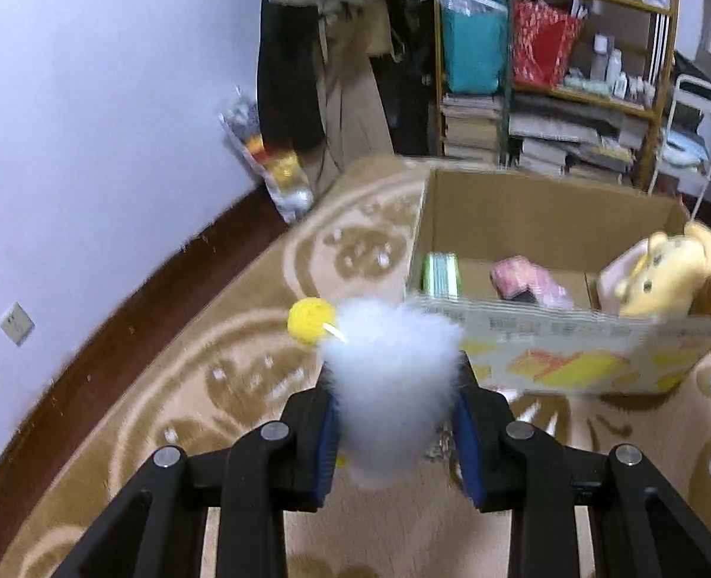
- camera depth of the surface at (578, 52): 77.7 centimeters
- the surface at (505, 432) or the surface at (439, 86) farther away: The surface at (439, 86)
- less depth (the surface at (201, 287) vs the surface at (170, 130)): The surface at (170, 130)
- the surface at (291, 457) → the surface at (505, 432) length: 5.2 centimeters
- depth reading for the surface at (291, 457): 8.0 centimeters
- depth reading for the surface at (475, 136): 100.2 centimeters
